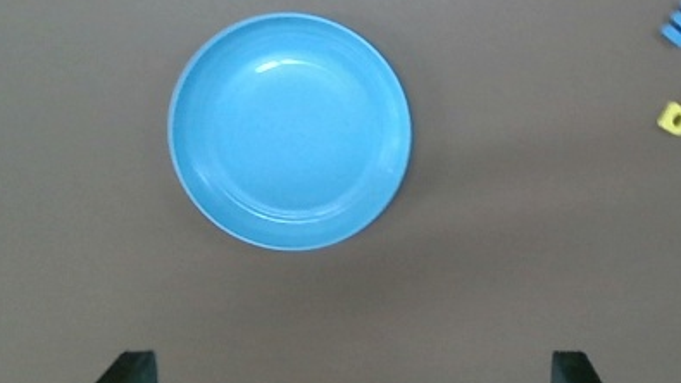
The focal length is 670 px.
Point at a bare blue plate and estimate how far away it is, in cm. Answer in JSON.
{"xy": [290, 131], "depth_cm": 56.8}
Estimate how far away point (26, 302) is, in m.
0.583
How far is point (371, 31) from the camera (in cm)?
56.6
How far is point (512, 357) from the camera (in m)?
0.609
